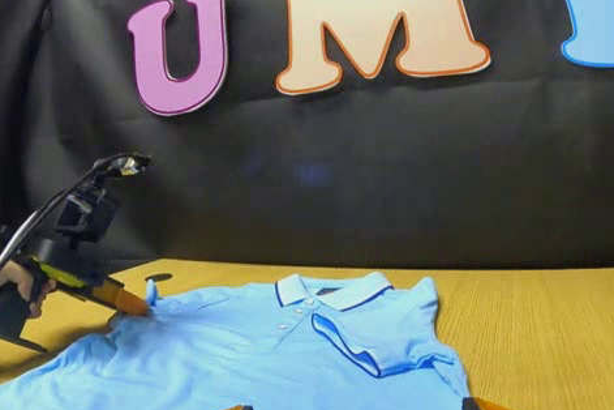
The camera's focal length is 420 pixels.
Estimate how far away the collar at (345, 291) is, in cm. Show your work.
Actual size: about 15.2 cm
Edges: (277, 293), (386, 290)
Size in the image = sqrt((386 - 277)^2 + (293 - 290)^2) = 109 px
Distance = focal length * actual size / size in the image = 420 * 15.2 / 109 = 58.6 cm
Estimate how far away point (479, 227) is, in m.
0.66
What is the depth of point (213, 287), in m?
0.60
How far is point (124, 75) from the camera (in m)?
0.76
